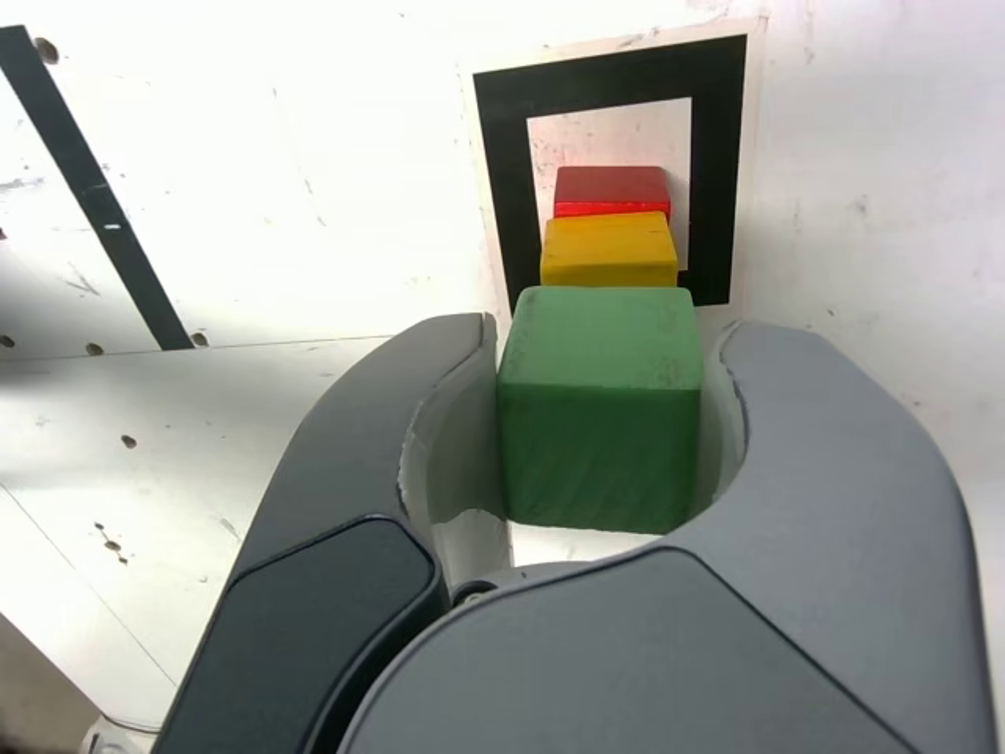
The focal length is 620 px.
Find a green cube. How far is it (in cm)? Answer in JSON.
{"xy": [588, 401], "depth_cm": 11.0}
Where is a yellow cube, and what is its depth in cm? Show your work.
Location: (599, 250)
Opposite edges: (544, 249), (674, 249)
Span in the image = 674 - 544 = 130 px
Physical span: about 4.0 cm
Distance from the camera = focal length * physical span / span in the image = 620 * 4.0 / 130 = 19.1 cm
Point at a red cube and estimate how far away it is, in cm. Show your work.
Location: (584, 189)
Opposite edges: (555, 190), (668, 194)
Span in the image = sqrt((668 - 555)^2 + (194 - 190)^2) = 113 px
Physical span: about 4.0 cm
Distance from the camera = focal length * physical span / span in the image = 620 * 4.0 / 113 = 21.9 cm
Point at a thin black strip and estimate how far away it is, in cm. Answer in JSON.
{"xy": [33, 85], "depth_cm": 24.9}
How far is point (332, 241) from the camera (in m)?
0.275
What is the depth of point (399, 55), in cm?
22.7
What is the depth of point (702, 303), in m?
0.273
